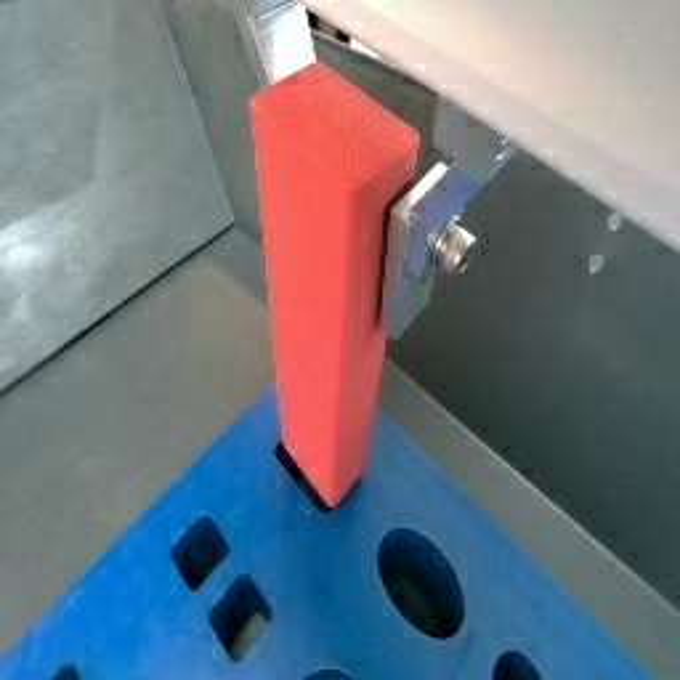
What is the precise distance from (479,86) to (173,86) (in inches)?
15.97

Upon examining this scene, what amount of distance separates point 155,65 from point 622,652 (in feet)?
1.557

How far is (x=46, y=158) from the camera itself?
0.342 metres

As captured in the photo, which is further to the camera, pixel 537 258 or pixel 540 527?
pixel 540 527

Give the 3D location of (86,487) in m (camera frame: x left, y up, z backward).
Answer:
(0.166, -0.075, -0.277)

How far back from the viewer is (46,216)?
0.338m

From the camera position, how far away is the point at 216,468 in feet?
0.751

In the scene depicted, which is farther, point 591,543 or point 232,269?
point 232,269

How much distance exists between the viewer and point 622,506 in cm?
24.4

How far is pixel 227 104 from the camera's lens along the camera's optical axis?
1.255ft

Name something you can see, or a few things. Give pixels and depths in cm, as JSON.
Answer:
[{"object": "board", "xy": [269, 598], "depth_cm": 19.4}, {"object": "block", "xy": [325, 290], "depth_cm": 12.5}]

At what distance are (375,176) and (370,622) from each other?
0.155 metres

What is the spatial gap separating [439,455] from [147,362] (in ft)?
0.762

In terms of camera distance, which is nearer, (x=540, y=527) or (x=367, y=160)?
(x=367, y=160)

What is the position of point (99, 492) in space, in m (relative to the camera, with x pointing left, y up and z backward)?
(0.156, -0.077, -0.275)

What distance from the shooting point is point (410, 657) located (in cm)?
18.2

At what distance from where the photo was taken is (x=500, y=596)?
195 mm

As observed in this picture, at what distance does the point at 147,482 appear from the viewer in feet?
0.914
